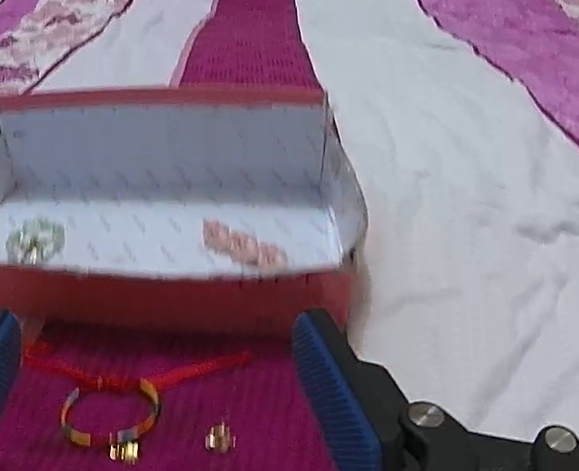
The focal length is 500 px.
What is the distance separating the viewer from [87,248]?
0.324 metres

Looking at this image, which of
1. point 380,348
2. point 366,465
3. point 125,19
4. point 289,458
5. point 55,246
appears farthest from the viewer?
point 125,19

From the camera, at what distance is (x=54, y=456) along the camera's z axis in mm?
200

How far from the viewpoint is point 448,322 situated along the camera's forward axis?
0.283 m

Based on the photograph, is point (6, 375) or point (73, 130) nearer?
point (6, 375)

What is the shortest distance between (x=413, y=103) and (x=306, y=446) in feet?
1.365

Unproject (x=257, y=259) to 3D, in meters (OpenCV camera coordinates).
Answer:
(-0.021, 0.015, 0.323)

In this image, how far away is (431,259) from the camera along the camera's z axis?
32.7 centimetres

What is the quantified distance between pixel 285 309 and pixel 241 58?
49.6 cm

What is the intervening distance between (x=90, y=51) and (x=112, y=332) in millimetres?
609

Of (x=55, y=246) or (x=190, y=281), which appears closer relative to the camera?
(x=190, y=281)

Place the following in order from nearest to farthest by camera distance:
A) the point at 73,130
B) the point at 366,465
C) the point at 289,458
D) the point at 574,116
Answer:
the point at 366,465 → the point at 289,458 → the point at 73,130 → the point at 574,116

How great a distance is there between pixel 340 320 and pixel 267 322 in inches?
1.62

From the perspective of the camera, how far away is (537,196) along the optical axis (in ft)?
1.273

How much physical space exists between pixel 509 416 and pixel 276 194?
0.244 metres

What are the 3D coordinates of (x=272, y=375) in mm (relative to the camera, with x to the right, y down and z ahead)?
(-6, 72, 252)

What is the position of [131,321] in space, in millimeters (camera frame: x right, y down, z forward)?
(-85, 49, 265)

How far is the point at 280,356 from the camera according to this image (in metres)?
0.264

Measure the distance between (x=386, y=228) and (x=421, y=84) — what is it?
12.10 inches

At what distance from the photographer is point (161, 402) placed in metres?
0.231

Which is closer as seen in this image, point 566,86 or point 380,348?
point 380,348

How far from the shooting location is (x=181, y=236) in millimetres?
343

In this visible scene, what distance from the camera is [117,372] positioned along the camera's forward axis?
24.5 centimetres
